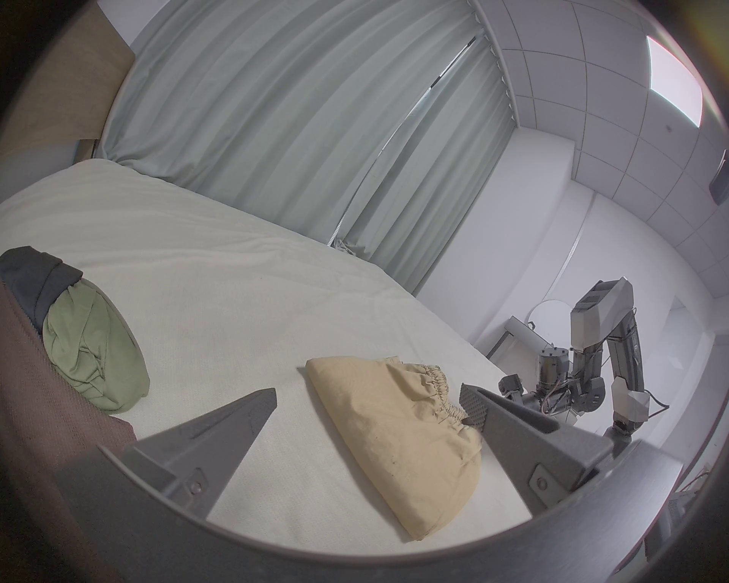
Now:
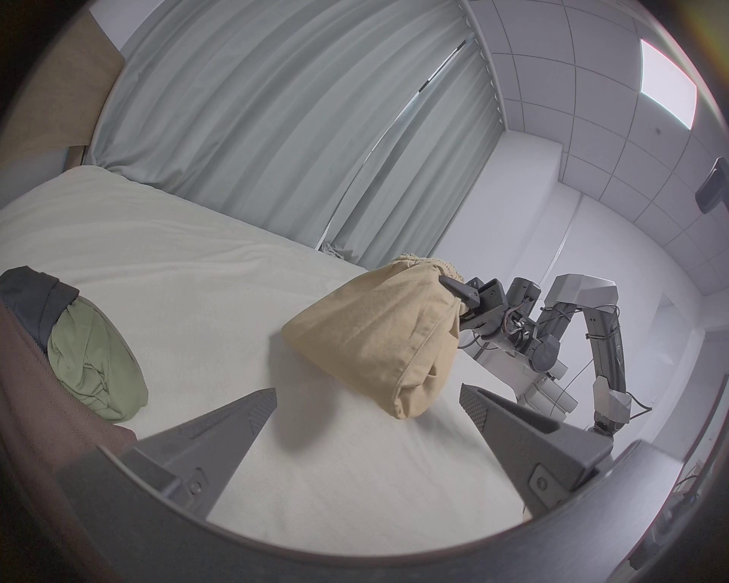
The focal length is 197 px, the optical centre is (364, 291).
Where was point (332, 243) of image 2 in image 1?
[344, 239]
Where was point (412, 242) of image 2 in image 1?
[424, 240]
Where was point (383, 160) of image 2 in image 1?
[396, 156]
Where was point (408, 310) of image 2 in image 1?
moved
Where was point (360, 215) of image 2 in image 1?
[372, 212]
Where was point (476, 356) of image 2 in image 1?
[488, 357]
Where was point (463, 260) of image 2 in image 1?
[477, 261]
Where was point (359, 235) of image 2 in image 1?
[371, 231]
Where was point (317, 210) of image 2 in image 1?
[330, 206]
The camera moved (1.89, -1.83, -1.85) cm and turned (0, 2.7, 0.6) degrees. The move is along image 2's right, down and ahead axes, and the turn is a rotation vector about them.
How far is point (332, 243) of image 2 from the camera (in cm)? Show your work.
Match in image 1: (344, 239)
Lens distortion: small
Without the rotation = (344, 239) rotated by (0, -2.7, -0.6) degrees = (334, 239)
Shift in y = 239 - 243 = -4 px, too small to triangulate
Depth ≈ 143.1 cm
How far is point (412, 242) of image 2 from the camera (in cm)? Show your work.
Match in image 1: (424, 240)
Lens distortion: small
Without the rotation = (424, 240) rotated by (0, -2.7, -0.6) degrees = (413, 240)
Shift in y = 240 - 242 = -2 px, too small to triangulate
Depth ≈ 191.5 cm
